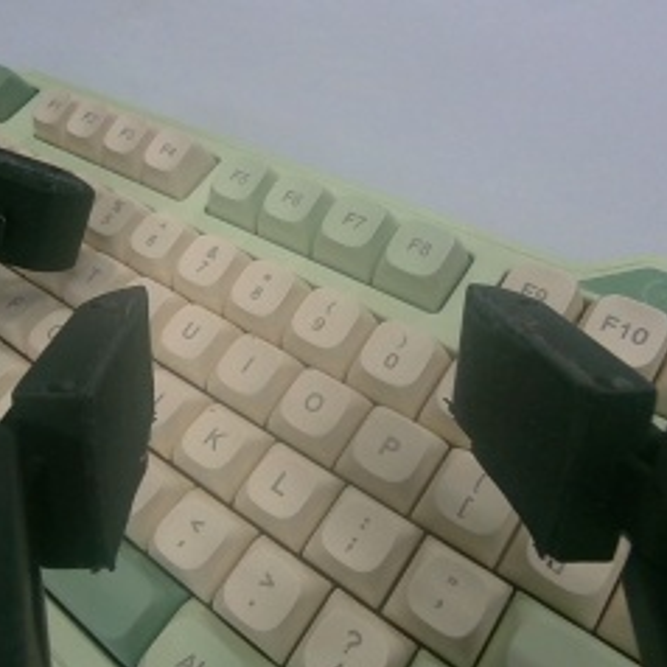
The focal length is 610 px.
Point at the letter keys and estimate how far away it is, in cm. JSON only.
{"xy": [306, 416], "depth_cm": 13.5}
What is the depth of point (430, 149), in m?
0.223
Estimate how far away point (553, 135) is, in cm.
21.5
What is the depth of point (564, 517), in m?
0.073
